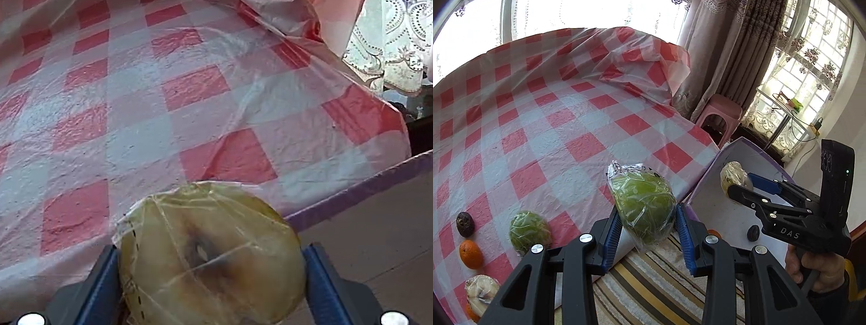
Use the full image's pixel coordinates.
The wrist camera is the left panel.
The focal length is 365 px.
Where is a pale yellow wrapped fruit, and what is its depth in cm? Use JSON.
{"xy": [213, 266], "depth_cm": 11.2}
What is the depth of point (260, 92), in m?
0.295
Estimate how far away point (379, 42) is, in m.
0.974
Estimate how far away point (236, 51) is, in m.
0.355
